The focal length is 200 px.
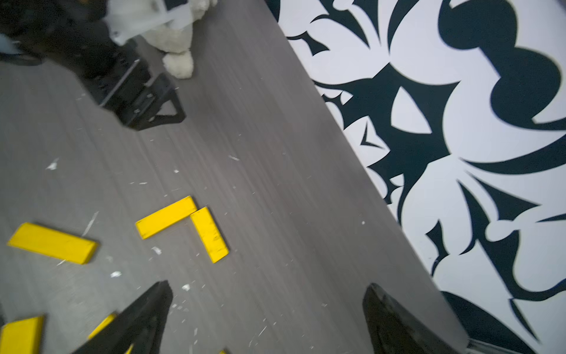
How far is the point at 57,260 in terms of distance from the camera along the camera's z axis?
28.1 cm

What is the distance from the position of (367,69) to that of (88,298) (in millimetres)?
679

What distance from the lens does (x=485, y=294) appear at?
0.485m

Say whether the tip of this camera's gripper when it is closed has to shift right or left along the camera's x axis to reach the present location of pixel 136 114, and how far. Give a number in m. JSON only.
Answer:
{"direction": "left", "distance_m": 0.143}

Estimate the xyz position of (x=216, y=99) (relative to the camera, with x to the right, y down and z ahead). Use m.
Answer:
(-0.131, -0.163, 0.442)

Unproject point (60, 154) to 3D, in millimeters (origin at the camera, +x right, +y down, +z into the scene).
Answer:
(-345, -36, 318)

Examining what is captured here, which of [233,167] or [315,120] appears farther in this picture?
[315,120]

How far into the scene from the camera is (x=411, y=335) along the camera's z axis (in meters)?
0.064

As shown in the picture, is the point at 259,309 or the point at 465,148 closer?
the point at 259,309

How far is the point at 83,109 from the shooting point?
0.347 meters

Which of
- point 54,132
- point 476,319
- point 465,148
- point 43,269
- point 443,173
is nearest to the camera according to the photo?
point 43,269

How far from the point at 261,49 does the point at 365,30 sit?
262mm

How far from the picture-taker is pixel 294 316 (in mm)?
367

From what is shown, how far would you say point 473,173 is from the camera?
41.9cm

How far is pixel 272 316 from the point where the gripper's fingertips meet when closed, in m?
0.315

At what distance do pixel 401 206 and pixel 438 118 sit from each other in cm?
23.1

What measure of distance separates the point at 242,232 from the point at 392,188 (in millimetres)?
433

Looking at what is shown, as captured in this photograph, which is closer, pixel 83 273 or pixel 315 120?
pixel 83 273

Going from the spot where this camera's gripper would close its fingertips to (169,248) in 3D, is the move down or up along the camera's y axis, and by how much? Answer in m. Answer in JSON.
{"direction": "down", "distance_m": 0.058}

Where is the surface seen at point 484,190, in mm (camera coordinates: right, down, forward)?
(440, 25, 415)

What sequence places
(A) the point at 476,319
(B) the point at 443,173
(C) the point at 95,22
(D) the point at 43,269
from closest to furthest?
(C) the point at 95,22 → (D) the point at 43,269 → (B) the point at 443,173 → (A) the point at 476,319

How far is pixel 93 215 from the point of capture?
1.015 ft

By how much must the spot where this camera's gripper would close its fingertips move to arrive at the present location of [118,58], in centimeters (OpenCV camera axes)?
(-15.0, -15.7, 9.3)

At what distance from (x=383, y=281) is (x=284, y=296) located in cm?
25.3

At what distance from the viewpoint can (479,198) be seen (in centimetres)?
42.8

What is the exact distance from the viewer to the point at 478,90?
1.191ft

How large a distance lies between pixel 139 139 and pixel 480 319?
0.896m
